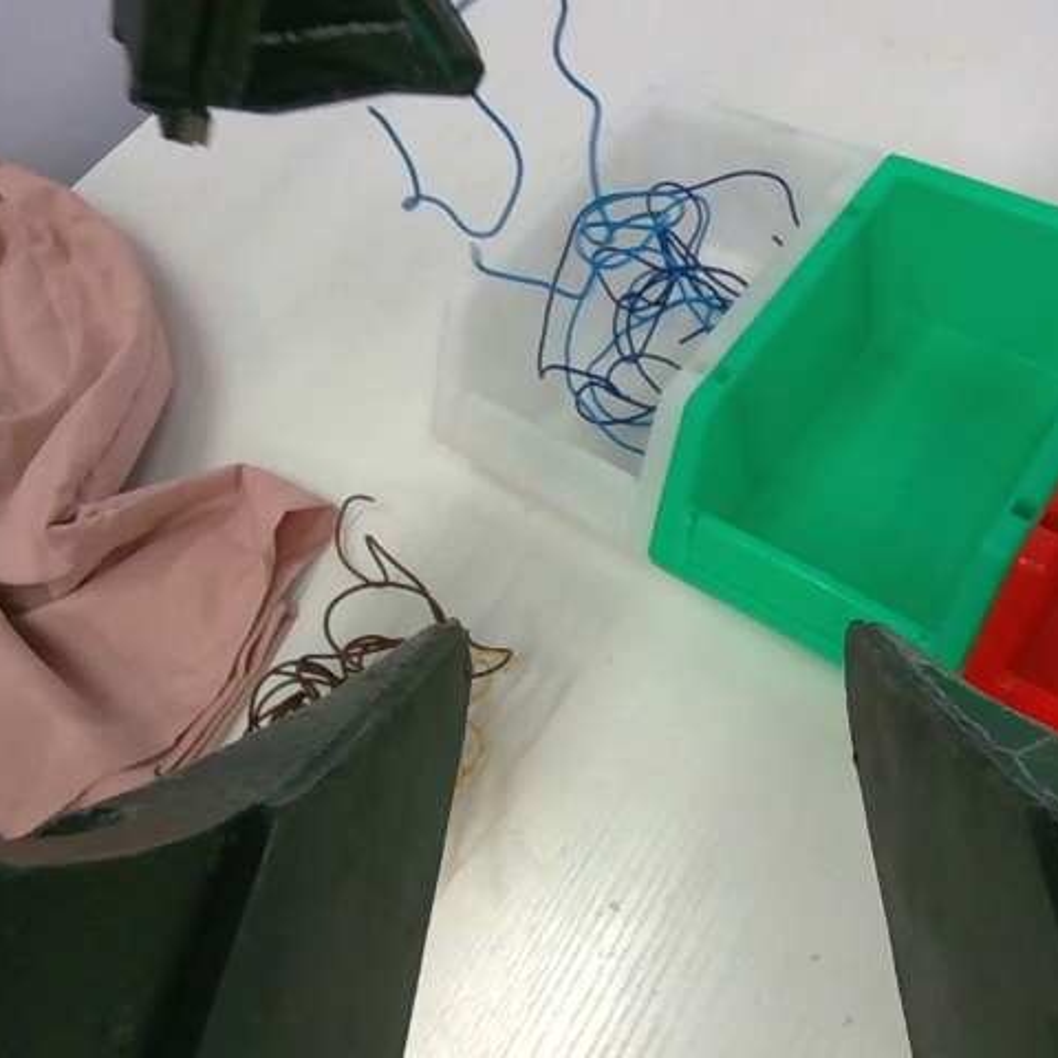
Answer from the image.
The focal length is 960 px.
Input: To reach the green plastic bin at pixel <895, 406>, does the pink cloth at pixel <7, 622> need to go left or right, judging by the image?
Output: right
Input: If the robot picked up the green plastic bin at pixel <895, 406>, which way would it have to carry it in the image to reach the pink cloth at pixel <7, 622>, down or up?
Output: down
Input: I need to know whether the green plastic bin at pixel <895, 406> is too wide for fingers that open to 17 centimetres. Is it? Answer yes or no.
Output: no
